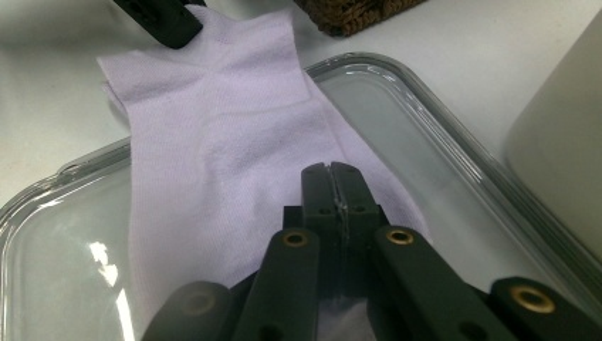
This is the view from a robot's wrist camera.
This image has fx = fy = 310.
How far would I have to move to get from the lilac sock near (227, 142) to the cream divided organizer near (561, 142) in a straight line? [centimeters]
11.1 cm
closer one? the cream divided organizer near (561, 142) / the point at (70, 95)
The cream divided organizer near (561, 142)
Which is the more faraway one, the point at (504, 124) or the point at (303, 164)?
The point at (504, 124)
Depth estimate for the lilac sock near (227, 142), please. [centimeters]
11.7 cm
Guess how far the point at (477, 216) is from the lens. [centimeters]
11.7 cm
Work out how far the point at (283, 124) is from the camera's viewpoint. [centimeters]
12.1 cm
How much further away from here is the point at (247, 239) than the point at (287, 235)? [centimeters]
2.9 cm
